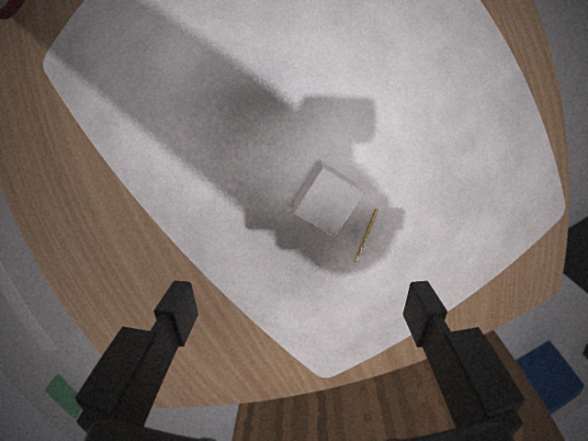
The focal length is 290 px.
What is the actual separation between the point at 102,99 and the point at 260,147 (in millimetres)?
154

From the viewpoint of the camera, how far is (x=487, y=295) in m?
0.260

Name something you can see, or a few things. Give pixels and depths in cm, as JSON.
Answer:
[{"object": "block", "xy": [327, 198], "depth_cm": 19.4}]

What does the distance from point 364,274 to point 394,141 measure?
12.0 centimetres

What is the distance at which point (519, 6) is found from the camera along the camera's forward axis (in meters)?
0.153

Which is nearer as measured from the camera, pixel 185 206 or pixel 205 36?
pixel 205 36

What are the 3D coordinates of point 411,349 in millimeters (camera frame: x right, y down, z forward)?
(135, 149, 287)

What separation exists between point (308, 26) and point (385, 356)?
33.4 cm

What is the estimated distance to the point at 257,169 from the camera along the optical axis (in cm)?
22.0

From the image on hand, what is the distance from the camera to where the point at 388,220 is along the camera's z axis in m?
0.232

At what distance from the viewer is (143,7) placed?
170 millimetres

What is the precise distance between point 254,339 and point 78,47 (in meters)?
0.347

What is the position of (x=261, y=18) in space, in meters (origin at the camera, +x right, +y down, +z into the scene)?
(-0.025, -0.152, 0.177)

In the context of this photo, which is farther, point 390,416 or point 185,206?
point 390,416

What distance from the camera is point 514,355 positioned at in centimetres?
134.8

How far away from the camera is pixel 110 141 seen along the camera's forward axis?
212mm

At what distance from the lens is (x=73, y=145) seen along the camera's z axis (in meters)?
0.213

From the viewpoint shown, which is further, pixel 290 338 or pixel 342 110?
pixel 290 338
